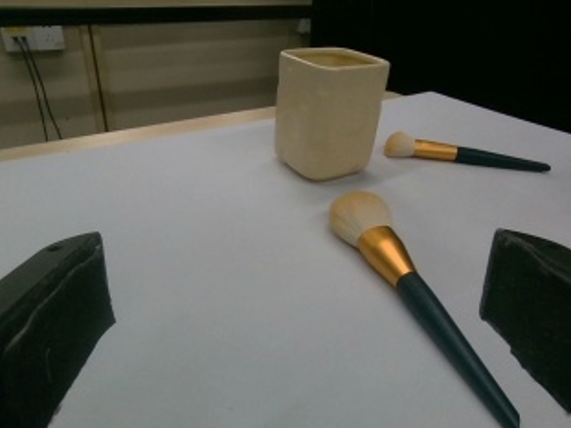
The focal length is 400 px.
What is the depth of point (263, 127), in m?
0.505
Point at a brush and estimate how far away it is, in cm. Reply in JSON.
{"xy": [358, 215], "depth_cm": 29.1}
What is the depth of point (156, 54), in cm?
150.7
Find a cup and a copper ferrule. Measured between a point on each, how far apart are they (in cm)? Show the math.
Cup: pixel (331, 78), depth ≈ 32.9 cm
Copper ferrule: pixel (380, 247), depth ≈ 27.1 cm
Gap in the image plane ≈ 13.8 cm
Depth gap = 32.9 - 27.1 = 5.8 cm
Total distance = sqrt(gap in the image plane^2 + depth gap^2) = sqrt(13.8^2 + 5.8^2) = 15.0 cm
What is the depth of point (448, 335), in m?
0.217
